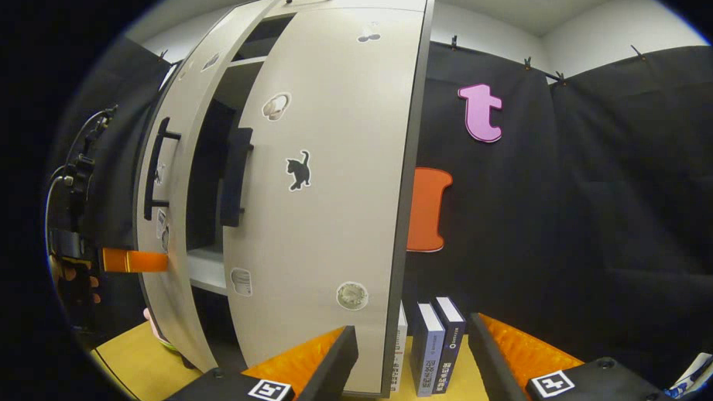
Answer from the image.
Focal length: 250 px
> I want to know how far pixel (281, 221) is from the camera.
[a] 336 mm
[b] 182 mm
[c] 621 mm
a
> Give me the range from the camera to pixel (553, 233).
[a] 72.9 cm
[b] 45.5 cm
a
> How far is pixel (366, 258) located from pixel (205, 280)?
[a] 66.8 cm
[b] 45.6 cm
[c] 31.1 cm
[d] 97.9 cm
c
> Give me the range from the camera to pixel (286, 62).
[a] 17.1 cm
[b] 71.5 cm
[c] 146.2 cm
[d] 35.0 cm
d
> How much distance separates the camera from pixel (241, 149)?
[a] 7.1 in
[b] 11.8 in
b
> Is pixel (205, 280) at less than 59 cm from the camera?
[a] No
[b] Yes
b
